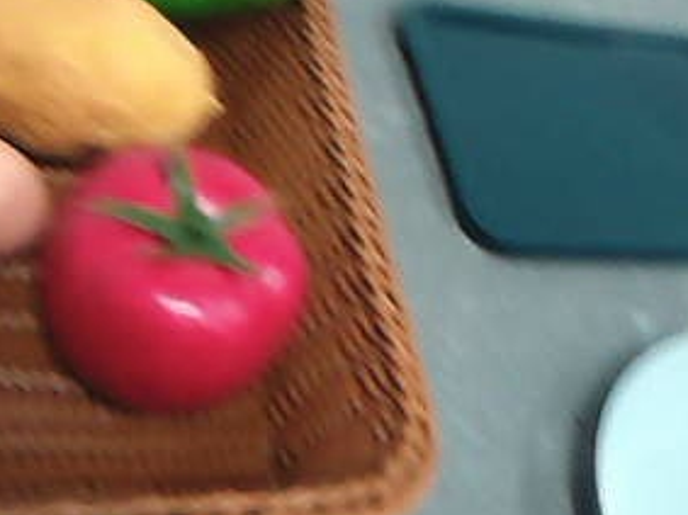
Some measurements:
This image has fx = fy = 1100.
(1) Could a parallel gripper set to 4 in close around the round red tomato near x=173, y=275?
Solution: yes
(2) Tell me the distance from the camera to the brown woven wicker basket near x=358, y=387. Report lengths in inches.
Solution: 13.6
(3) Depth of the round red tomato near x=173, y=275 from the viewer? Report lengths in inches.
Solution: 12.2
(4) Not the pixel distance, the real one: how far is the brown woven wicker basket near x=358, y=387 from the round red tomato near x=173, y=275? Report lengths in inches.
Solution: 2.8
